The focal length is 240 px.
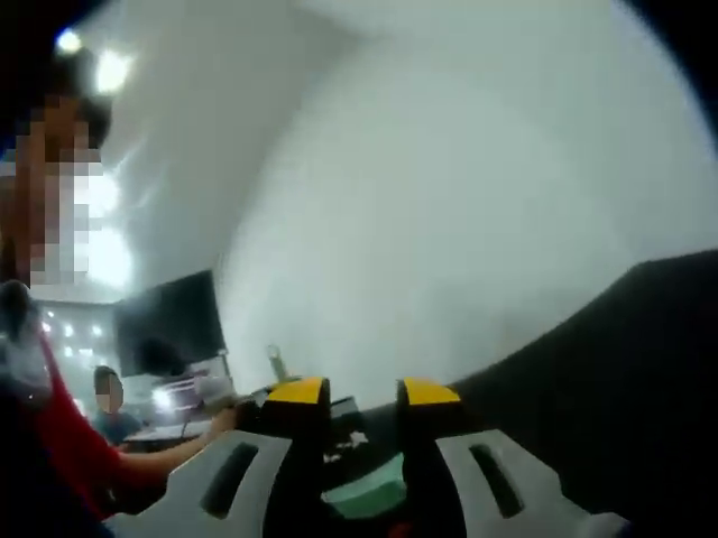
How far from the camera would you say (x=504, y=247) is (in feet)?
1.694

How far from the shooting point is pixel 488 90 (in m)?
0.480

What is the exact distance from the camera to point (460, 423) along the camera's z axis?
64mm

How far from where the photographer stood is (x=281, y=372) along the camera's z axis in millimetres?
434

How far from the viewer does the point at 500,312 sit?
1.708 ft

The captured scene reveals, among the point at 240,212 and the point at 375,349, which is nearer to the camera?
the point at 375,349

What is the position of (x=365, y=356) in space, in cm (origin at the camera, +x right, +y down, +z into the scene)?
(0.9, 32.0, 83.2)

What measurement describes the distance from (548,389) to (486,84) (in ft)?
2.551

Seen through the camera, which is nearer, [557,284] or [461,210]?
[557,284]

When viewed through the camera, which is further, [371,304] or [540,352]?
[371,304]

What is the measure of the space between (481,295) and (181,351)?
3.478 feet

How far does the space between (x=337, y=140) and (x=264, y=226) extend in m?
0.749

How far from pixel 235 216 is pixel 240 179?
1.119 ft

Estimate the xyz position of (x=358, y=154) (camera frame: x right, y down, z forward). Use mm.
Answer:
(-16, -453, 853)

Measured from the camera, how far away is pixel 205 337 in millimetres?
743

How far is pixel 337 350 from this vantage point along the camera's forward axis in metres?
0.936

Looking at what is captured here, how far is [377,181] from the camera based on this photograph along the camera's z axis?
0.791m

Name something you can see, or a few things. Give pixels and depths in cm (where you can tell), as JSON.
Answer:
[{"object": "red sleeve", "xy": [67, 448]}, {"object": "dark monitor", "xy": [168, 325], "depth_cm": 71.0}]
